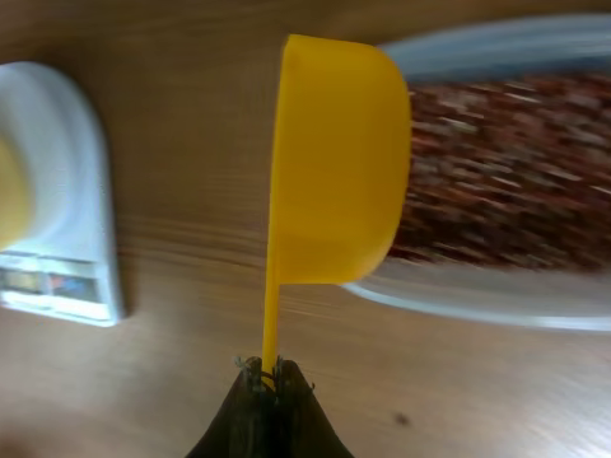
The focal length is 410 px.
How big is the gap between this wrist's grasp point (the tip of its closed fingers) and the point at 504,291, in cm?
14.6

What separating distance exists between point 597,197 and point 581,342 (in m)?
0.10

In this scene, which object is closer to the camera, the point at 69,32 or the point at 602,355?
the point at 602,355

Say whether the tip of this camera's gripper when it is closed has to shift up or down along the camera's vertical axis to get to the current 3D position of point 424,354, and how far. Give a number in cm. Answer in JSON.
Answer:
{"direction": "down", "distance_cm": 4.6}

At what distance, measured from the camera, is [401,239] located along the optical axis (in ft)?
0.72

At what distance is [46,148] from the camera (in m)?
0.30

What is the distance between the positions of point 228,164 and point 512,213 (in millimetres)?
183

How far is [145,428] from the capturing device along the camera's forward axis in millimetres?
374

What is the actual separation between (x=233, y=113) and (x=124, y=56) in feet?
0.35

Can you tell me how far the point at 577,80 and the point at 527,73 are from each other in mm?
20

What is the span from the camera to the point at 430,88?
0.655ft

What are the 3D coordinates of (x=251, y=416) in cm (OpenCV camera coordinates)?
(-0.9, 3.0, 6.6)

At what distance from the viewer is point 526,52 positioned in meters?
0.17

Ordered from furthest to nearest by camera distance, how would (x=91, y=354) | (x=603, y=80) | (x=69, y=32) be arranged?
1. (x=91, y=354)
2. (x=69, y=32)
3. (x=603, y=80)

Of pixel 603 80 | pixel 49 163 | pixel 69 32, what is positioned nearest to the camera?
pixel 603 80

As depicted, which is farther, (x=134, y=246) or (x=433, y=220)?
(x=134, y=246)

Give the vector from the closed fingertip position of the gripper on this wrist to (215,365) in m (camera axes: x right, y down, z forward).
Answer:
(-0.066, 0.077, 0.237)

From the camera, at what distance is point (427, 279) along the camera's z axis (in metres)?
0.22

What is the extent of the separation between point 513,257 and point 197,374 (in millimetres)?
256

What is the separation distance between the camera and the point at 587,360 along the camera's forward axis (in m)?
0.24

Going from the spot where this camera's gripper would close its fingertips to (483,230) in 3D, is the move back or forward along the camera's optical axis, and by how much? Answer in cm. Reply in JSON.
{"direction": "forward", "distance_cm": 11.6}

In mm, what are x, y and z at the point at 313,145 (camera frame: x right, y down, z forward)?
(2, -19, 93)

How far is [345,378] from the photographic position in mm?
294

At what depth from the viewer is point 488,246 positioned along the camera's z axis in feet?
0.69

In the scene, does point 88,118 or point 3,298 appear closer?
point 88,118

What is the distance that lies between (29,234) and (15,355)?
185 millimetres

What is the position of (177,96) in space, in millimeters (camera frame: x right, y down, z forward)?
(-95, -99, 300)
